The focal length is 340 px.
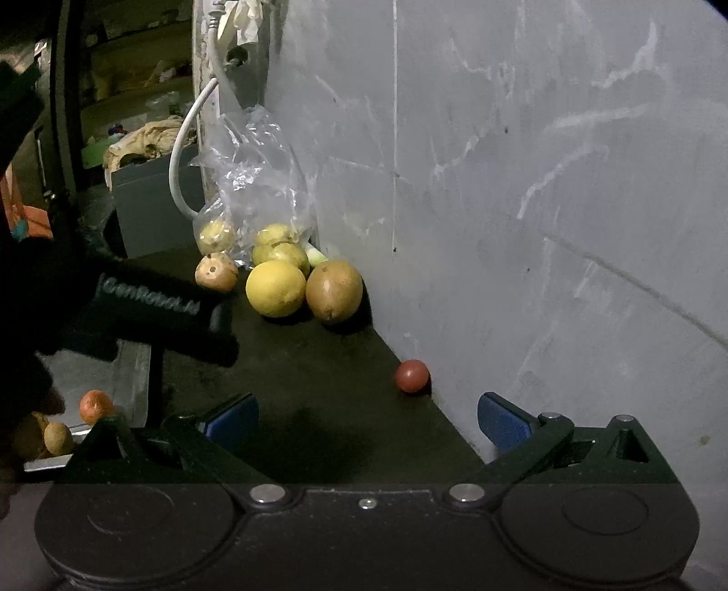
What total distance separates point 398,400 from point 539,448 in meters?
0.17

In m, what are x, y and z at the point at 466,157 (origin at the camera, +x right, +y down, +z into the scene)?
(0.049, -0.077, 0.152)

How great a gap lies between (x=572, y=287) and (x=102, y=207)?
1.89 meters

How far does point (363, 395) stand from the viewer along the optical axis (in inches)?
9.64

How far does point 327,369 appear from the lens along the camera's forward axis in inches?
10.51

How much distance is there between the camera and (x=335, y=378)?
0.26 meters

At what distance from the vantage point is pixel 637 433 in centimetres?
6.9

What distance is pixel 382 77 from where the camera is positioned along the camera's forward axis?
0.20 meters

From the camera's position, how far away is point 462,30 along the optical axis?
0.12m

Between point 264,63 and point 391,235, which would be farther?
point 264,63

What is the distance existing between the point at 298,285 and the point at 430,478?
199 mm

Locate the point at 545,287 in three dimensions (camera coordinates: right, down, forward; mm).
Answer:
(75, -10, 130)

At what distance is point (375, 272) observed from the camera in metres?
0.29

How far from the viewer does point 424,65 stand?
0.15 metres

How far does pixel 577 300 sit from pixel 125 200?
1.25 meters

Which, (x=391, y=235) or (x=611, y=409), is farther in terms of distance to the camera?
(x=391, y=235)

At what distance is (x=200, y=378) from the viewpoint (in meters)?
0.25

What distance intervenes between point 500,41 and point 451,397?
0.21 meters

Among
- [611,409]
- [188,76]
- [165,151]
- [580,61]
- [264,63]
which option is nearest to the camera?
[580,61]

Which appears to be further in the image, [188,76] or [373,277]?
[188,76]

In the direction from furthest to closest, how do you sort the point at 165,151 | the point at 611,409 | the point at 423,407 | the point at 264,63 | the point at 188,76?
the point at 188,76 → the point at 165,151 → the point at 264,63 → the point at 423,407 → the point at 611,409

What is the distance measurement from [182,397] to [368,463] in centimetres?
15.5

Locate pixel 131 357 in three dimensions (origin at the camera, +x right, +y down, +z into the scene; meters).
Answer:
(-0.229, 0.044, 0.268)
